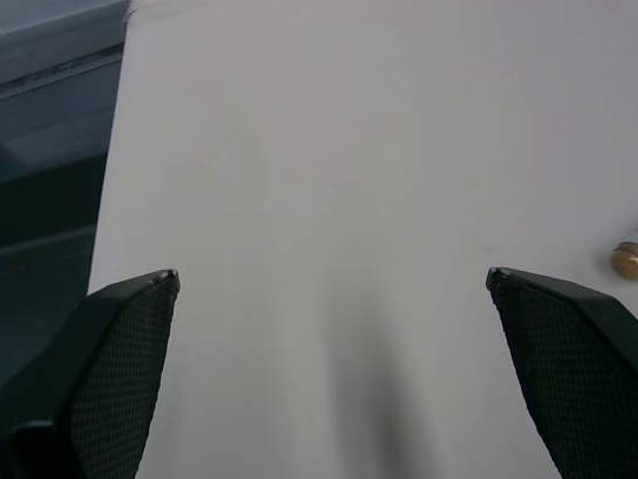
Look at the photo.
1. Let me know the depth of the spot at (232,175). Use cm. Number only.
22.9
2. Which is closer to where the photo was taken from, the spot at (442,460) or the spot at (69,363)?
spot at (69,363)
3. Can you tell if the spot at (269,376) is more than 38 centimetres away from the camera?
no
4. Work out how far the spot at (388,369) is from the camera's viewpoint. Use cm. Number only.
16.4
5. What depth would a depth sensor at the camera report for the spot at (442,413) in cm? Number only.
15.2
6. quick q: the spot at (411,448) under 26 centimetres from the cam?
yes
